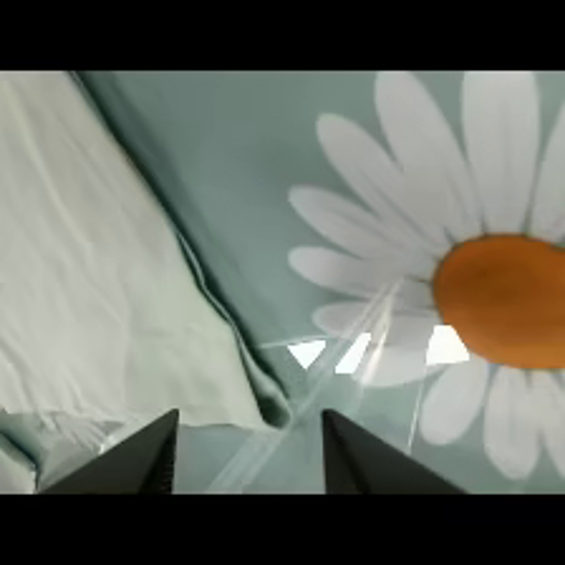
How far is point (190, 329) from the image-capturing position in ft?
0.79

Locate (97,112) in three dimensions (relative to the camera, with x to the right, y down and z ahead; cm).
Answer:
(-4.8, -6.6, 18.8)

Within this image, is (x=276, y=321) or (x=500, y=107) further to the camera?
(x=276, y=321)

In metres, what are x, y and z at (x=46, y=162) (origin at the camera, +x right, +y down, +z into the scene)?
(-0.076, -0.058, 0.223)

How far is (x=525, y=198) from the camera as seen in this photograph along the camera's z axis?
0.13 metres

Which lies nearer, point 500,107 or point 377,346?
point 500,107

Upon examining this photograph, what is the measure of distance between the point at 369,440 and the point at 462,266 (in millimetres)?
56

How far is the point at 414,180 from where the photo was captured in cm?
13.9

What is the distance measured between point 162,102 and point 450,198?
87mm

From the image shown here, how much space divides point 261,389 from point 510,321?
115 mm

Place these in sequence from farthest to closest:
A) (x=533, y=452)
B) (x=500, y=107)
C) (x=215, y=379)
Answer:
(x=215, y=379), (x=533, y=452), (x=500, y=107)

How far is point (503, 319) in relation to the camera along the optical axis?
14.8 cm

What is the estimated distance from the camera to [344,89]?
134 millimetres

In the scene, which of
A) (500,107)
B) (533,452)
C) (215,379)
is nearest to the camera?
(500,107)

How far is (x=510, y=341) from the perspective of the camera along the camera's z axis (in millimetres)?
152

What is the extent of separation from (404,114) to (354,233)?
3.8 cm

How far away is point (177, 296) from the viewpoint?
9.04 inches

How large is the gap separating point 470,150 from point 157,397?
21.3 cm

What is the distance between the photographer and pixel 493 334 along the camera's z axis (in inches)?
6.03

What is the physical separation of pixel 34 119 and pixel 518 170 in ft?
0.54

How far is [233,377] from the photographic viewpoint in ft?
0.80

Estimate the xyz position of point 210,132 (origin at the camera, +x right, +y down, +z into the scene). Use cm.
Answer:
(-1.0, -5.2, 16.7)
